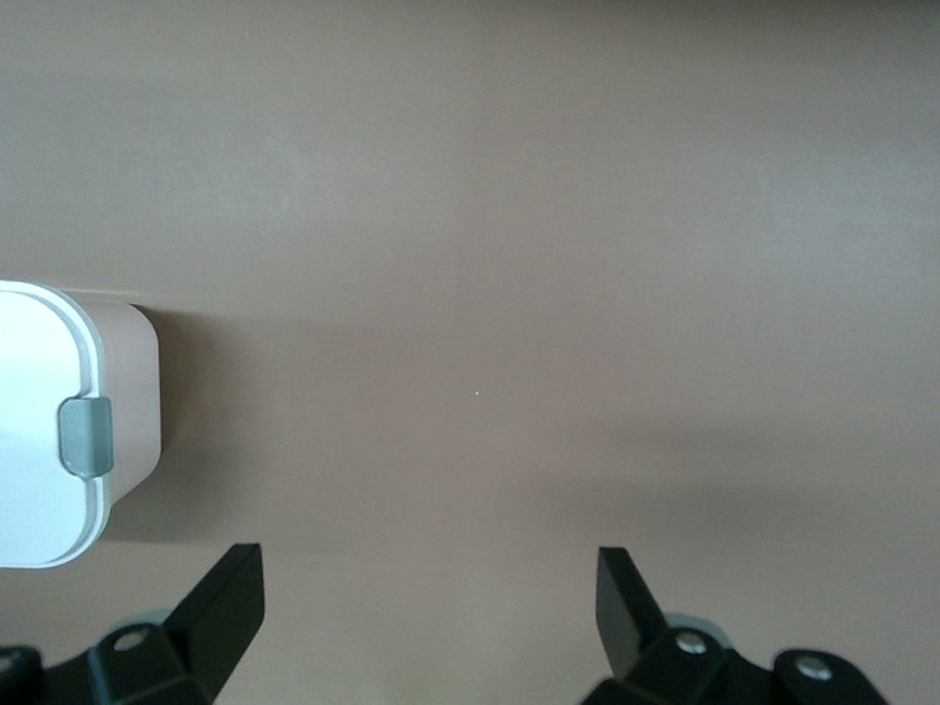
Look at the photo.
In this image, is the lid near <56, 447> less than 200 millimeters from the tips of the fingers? nope
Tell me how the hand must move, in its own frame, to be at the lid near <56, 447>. left: 322 millimeters / down: 48 millimeters / forward: 288 millimeters
